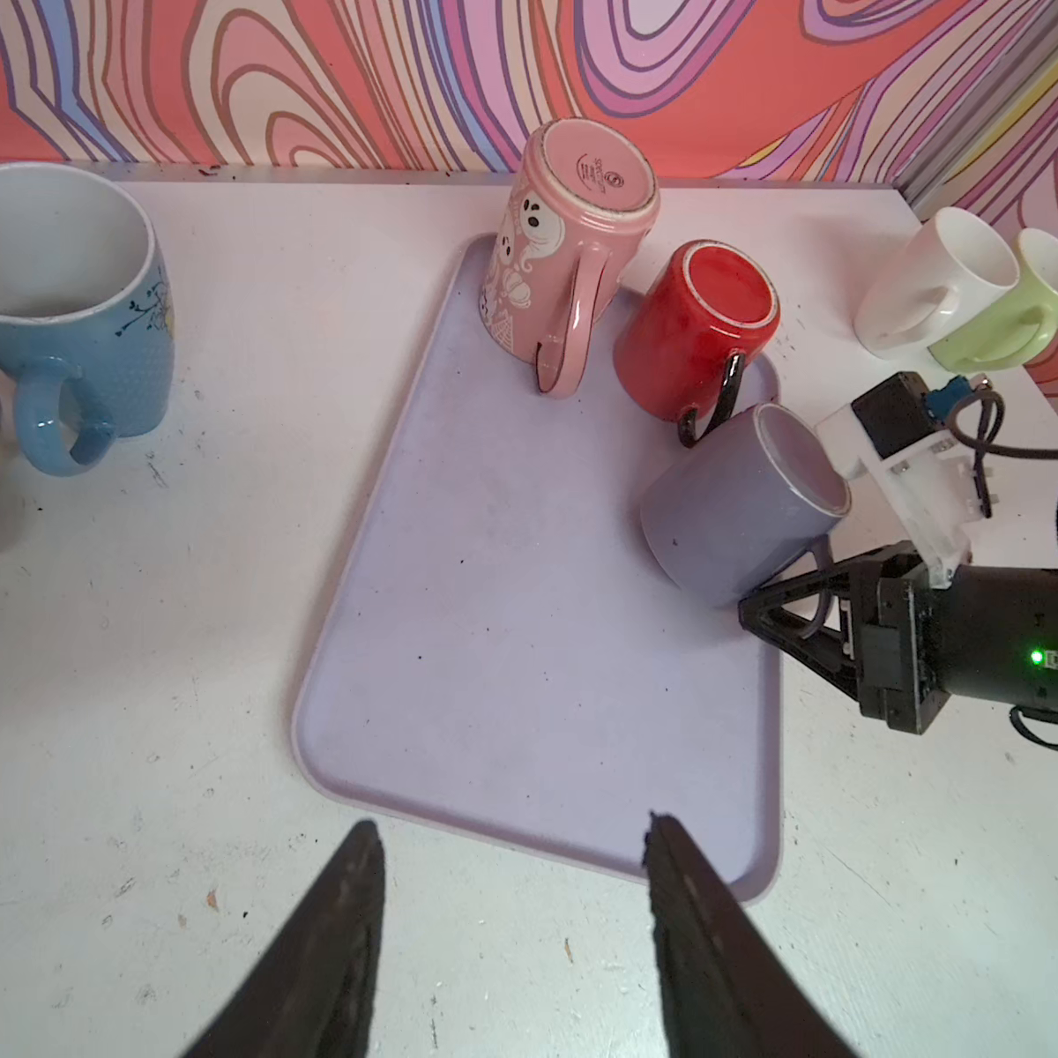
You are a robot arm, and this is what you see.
the red mug seen at column 695, row 329 span across: 8.0 centimetres
the pink mug seen at column 567, row 248 z distance from camera: 34.2 centimetres
depth at the lilac tray seen at column 490, row 596: 34.3 centimetres
3D distance between the red mug seen at column 695, row 329 and the pink mug seen at column 567, row 248: 9.7 centimetres
